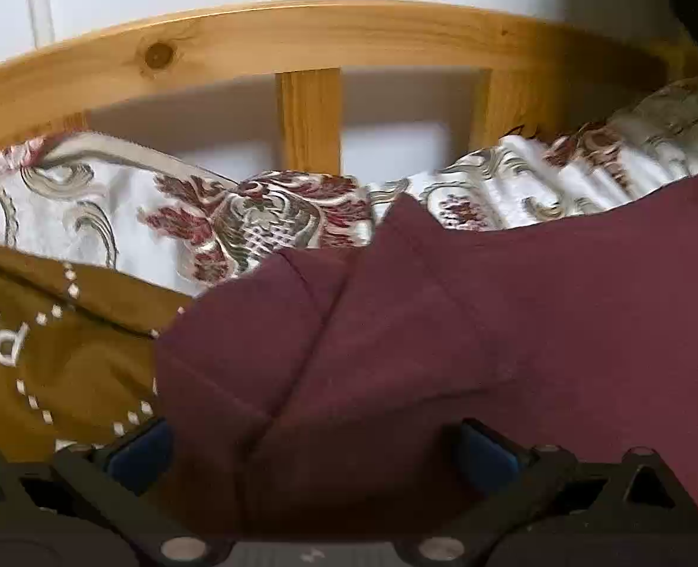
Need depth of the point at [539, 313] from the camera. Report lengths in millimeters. About 206mm from the camera.
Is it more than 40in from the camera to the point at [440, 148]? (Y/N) N
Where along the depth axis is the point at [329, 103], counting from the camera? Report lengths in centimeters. I'd say 32.4cm.
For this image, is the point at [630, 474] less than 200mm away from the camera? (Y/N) Y
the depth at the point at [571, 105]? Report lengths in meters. About 0.407m from the camera.
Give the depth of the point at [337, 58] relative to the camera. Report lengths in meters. The depth is 0.303m.
